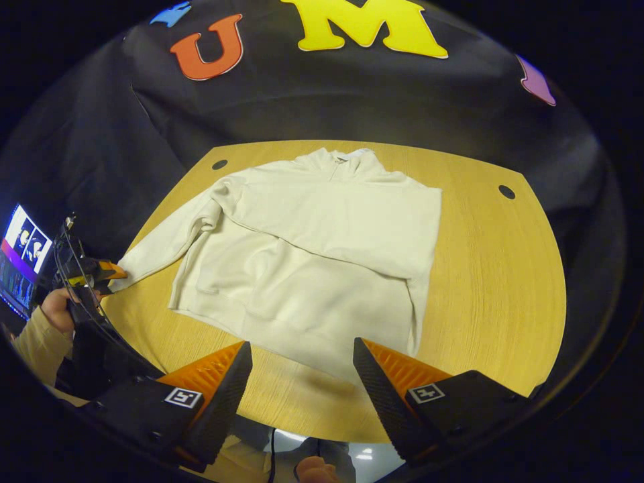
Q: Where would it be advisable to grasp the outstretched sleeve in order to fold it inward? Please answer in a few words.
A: At the cuff, gently.
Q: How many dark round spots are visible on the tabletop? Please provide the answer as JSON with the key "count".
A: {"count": 2}
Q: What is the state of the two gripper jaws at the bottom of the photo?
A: The jaws are open, with a wide gap between them.
Q: 20 cm: is the point at x=188, y=355 farther than that from the camera? Return a boolean.
A: true
